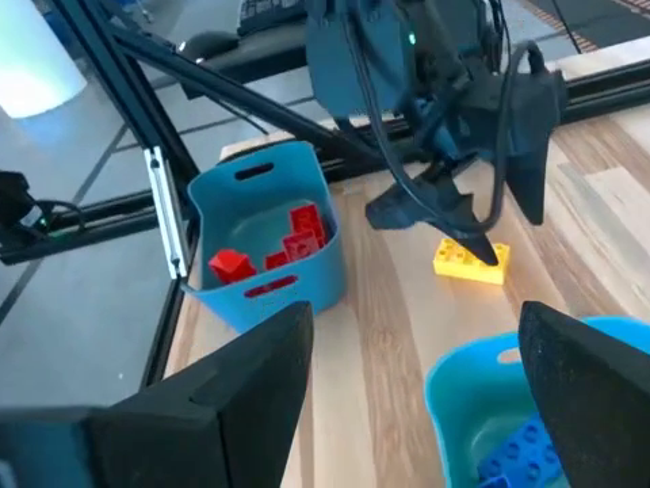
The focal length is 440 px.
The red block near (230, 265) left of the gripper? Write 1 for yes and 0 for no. 1
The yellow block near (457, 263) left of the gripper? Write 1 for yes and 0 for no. 0
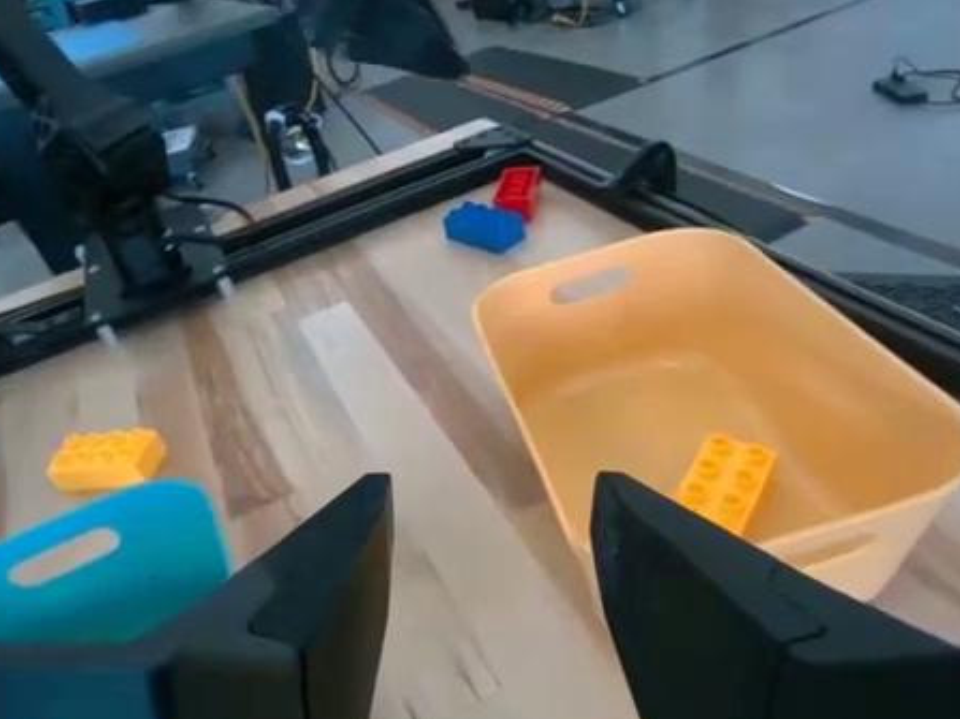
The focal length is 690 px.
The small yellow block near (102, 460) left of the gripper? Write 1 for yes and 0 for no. 1
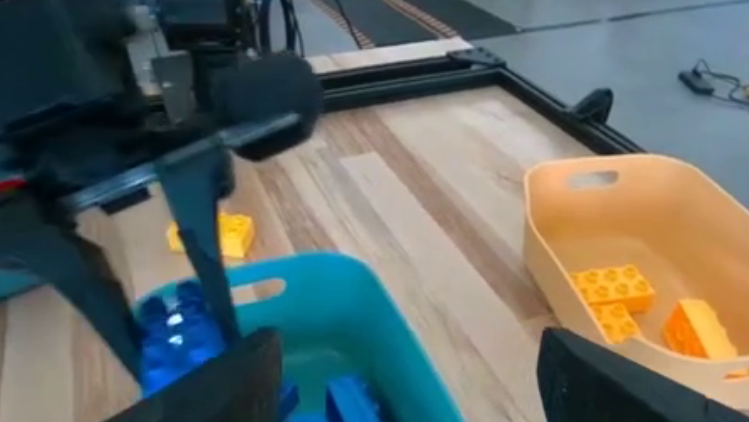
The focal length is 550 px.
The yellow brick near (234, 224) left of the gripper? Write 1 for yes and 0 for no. 1
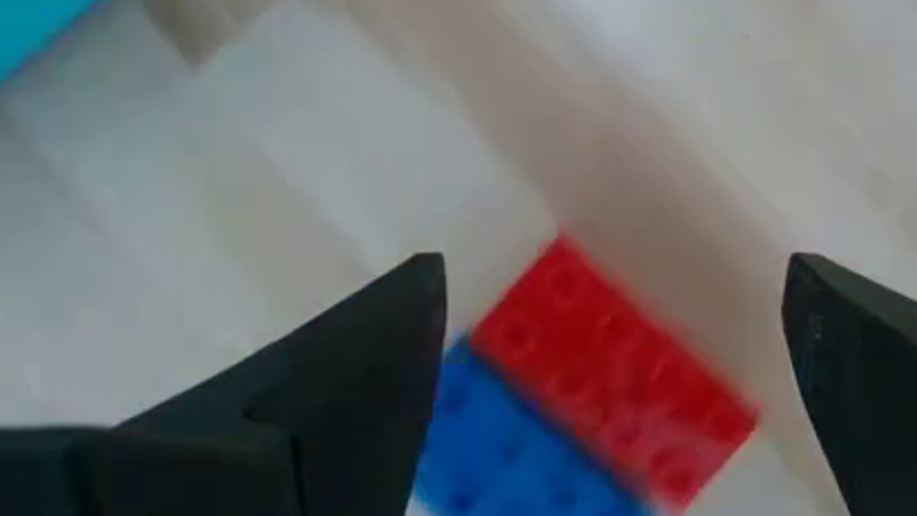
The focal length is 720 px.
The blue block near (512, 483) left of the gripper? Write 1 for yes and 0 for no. 1
